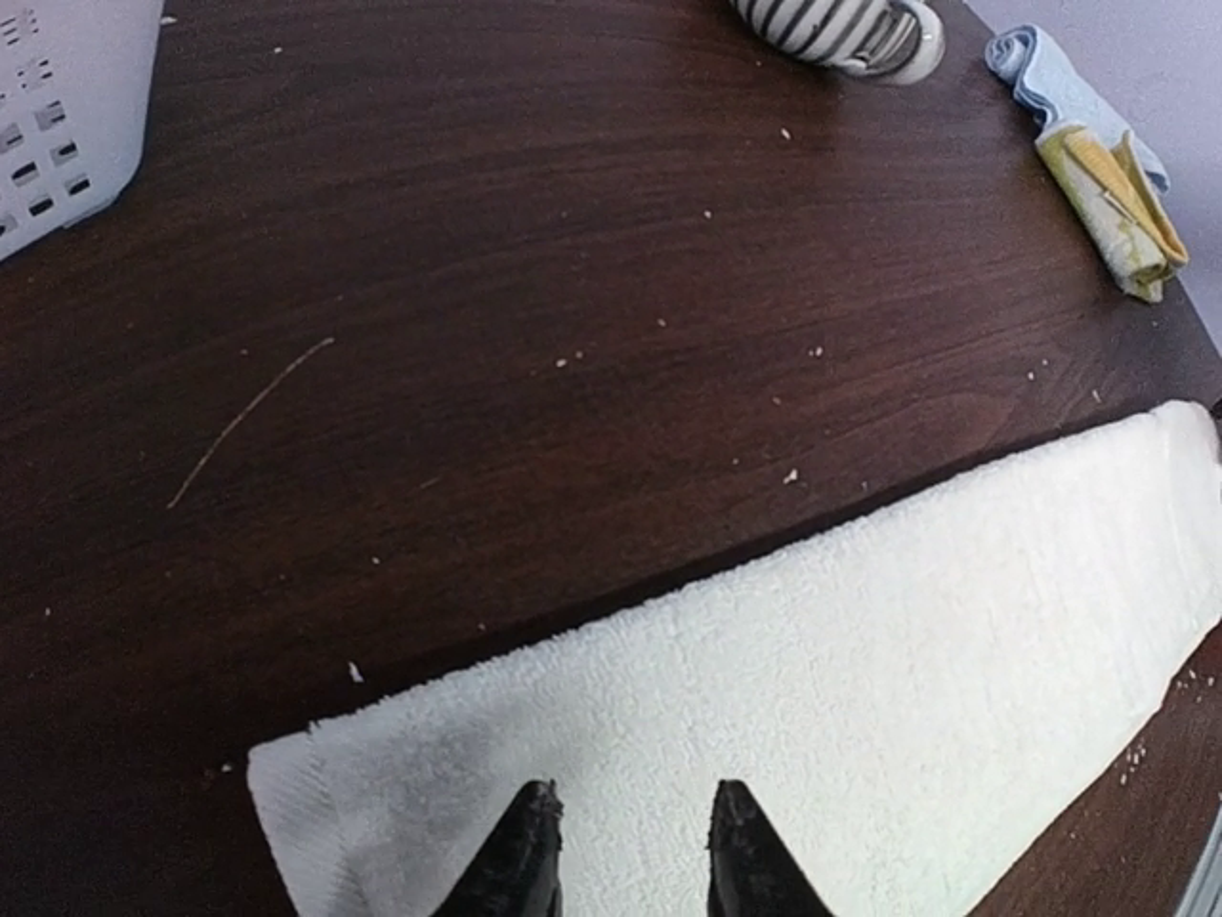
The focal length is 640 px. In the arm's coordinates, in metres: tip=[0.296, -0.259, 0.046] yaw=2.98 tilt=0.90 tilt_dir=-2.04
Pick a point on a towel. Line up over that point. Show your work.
Towel: pixel (919, 677)
Where the gripper would land: (577, 794)
Gap right in the image ~ 0.101 m
Gap up in the image ~ 0.026 m
Image right, in the arm's axes = (cos(yaw), sin(yaw)) = (cos(2.98), sin(2.98)) = (-0.987, 0.161)
Image up, in the arm's axes = (-sin(yaw), cos(yaw)) = (-0.161, -0.987)
Move = gap right * image right + gap up * image up = 0.101 * (-0.987, 0.161) + 0.026 * (-0.161, -0.987) = (-0.104, -0.009) m
Goal = tip + move = (0.296, -0.259) + (-0.104, -0.009) = (0.192, -0.268) m
Distance to move = sqrt((-0.104)**2 + (-0.009)**2) = 0.104 m
Already lined up (within 0.02 m)? 0.104 >= 0.02, so no
